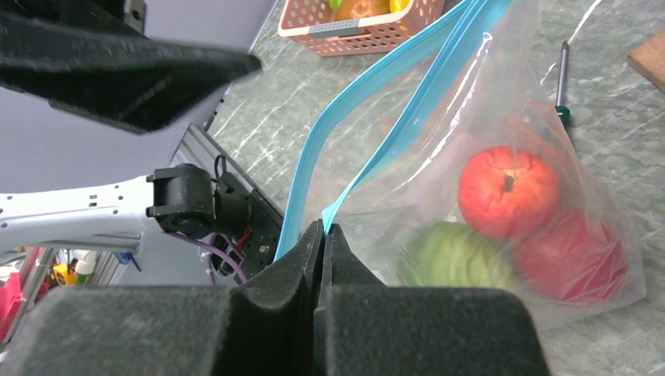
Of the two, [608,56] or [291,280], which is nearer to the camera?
[291,280]

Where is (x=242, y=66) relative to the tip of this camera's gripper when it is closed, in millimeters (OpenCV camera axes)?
(-43, -79, 21)

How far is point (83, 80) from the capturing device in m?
0.147

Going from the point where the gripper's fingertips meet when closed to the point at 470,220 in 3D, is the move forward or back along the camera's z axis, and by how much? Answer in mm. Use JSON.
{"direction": "forward", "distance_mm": 91}

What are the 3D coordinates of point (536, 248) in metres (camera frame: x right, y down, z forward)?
(0.144, 0.045, 0.246)

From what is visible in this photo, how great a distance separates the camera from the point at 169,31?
0.611 m

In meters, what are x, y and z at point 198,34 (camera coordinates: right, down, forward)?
(-0.267, -0.288, 0.642)

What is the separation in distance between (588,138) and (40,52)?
1.251ft

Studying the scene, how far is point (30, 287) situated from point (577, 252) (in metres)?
1.374

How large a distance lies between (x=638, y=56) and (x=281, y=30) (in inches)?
15.52

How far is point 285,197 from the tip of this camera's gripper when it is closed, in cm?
36.8

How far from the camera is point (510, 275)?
0.258m

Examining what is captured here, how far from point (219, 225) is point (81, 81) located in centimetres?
35.0

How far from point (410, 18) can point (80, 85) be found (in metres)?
0.315

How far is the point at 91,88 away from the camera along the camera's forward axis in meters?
0.153

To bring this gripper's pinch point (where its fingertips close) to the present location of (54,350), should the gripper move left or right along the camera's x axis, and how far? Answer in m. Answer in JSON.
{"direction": "left", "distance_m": 0.019}

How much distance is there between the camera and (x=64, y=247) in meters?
0.640

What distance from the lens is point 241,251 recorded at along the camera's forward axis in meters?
0.520

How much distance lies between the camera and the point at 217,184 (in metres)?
0.595

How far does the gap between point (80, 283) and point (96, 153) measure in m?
0.411

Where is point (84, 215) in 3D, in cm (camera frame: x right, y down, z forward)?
(-29.8, 3.4, 39.4)

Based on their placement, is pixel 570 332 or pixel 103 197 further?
pixel 103 197

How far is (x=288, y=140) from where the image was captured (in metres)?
0.534

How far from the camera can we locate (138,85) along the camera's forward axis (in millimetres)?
160

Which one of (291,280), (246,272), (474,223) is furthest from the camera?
(246,272)

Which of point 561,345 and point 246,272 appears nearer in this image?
point 561,345

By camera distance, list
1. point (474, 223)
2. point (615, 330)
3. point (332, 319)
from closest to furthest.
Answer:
point (332, 319), point (474, 223), point (615, 330)
